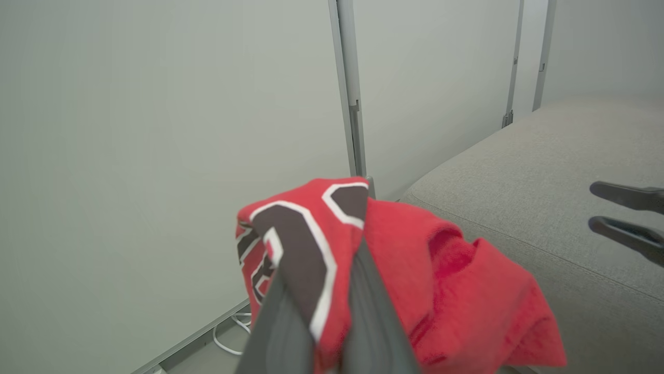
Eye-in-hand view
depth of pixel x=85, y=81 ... 39 cm
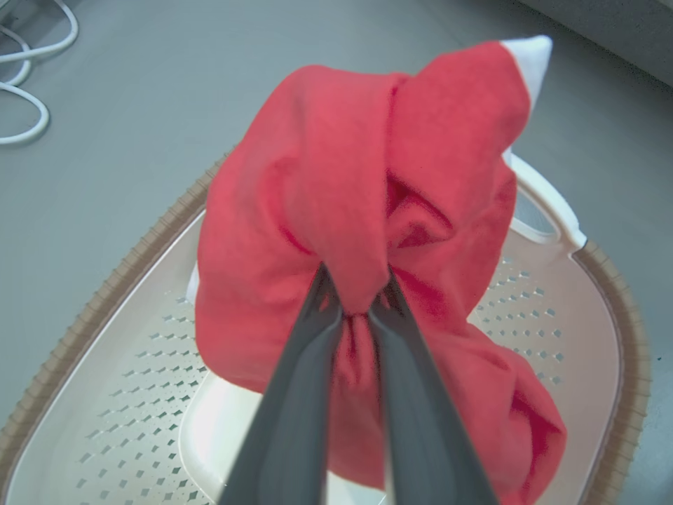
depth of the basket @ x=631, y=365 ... 14 cm
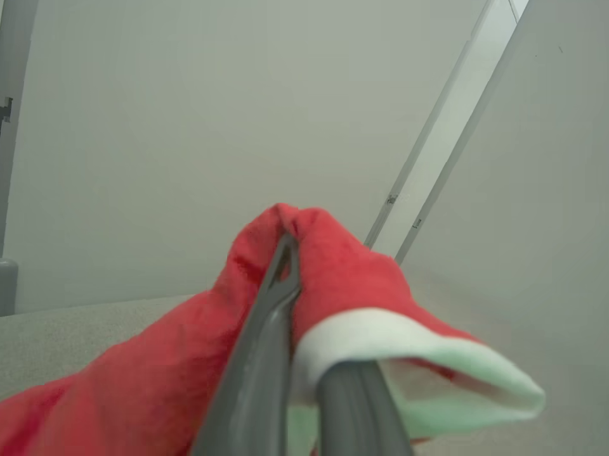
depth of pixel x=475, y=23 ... 92 cm
